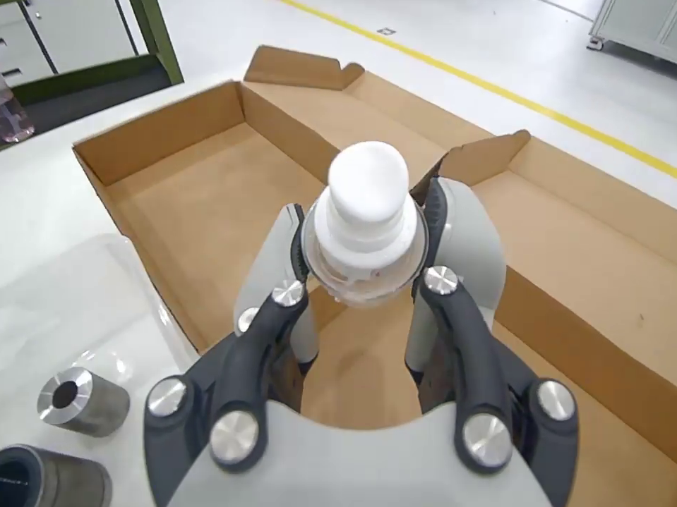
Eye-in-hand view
Q: How long is the shiny steel sleeve please? Roughly is fine.
A: Measured end to end, the shiny steel sleeve is approximately 6 cm.
Q: gripper aperture needed for the shiny steel sleeve? Roughly is fine.
A: The shiny steel sleeve has a width of 4 cm.
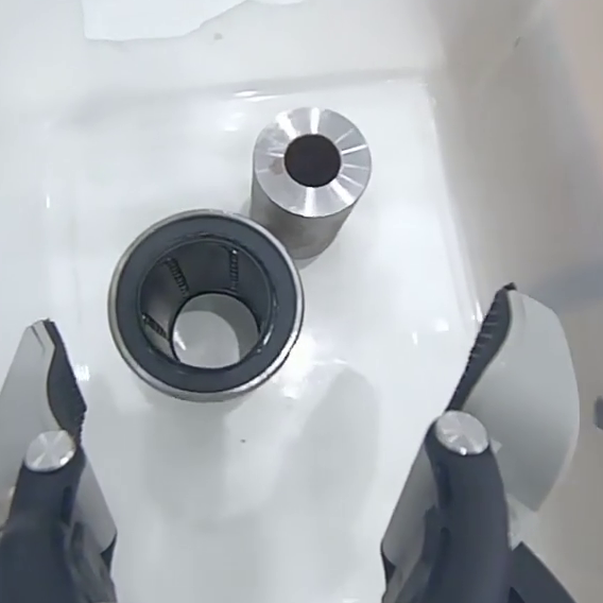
Q: gripper aperture needed for the bore? Roughly is fine.
A: The bore has a width of 2 cm.
